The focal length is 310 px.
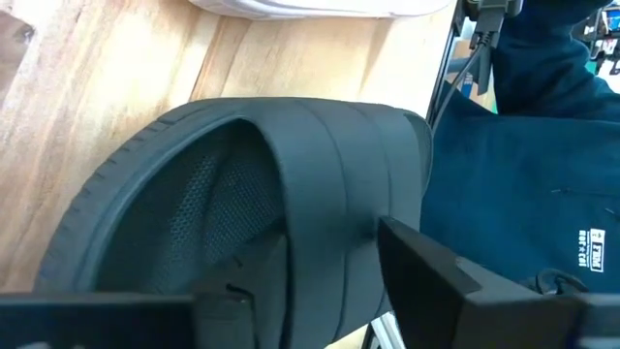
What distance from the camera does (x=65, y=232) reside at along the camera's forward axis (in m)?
0.076

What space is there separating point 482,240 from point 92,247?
69.8 cm

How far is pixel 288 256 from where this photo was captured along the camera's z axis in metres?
0.090

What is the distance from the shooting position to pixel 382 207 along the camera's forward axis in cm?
11.4

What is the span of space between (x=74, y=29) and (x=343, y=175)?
0.282 ft

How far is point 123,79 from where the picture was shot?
0.312ft

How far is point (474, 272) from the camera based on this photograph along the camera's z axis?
0.218 feet

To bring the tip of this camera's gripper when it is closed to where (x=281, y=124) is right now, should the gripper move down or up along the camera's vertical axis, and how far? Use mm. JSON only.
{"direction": "up", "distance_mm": 35}

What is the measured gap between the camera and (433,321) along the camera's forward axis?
68 millimetres

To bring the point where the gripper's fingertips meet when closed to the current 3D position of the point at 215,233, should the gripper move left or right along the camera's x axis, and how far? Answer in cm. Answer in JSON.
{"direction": "left", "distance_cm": 4.2}

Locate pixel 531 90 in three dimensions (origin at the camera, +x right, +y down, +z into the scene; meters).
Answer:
(0.509, -0.201, 0.721)

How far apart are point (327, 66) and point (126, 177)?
125 mm

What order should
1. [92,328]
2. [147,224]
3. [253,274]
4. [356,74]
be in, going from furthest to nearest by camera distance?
[356,74] > [147,224] > [253,274] > [92,328]

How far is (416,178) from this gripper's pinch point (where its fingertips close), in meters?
0.043

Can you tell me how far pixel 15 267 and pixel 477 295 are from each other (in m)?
0.112

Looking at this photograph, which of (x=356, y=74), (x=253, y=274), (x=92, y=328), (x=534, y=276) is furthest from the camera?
(x=534, y=276)

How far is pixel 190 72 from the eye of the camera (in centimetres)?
11.1

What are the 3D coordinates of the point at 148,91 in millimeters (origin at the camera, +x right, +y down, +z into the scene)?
(-53, -28, 102)

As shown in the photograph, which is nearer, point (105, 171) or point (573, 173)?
point (105, 171)

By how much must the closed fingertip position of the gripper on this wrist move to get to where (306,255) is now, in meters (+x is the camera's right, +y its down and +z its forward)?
(-0.012, 0.004, -0.015)

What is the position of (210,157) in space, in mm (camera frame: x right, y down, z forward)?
(-32, -6, 98)

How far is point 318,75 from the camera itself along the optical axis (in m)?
0.168

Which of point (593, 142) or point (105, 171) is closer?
point (105, 171)

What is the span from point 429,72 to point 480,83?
24.57 inches

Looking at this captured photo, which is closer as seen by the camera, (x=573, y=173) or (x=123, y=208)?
(x=123, y=208)

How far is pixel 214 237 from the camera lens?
0.335ft

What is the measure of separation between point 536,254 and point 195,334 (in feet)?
2.439
